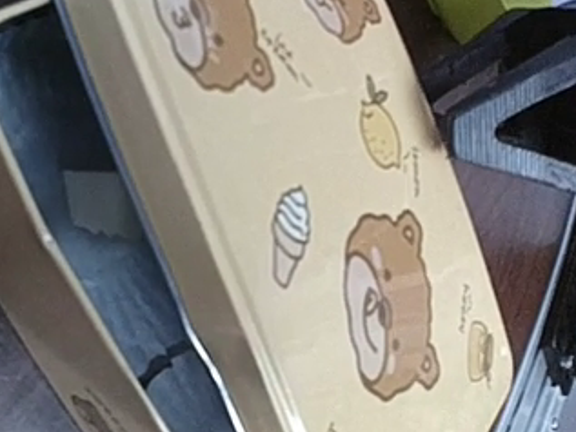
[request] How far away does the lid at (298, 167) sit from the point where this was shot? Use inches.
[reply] About 5.3 inches
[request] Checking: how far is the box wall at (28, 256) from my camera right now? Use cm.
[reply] About 11.1 centimeters
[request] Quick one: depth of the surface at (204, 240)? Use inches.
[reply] About 4.3 inches
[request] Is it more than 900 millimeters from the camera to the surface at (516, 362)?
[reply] No
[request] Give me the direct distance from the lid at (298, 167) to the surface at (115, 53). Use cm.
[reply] About 4.9 centimeters
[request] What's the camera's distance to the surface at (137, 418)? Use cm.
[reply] About 12.0 centimeters
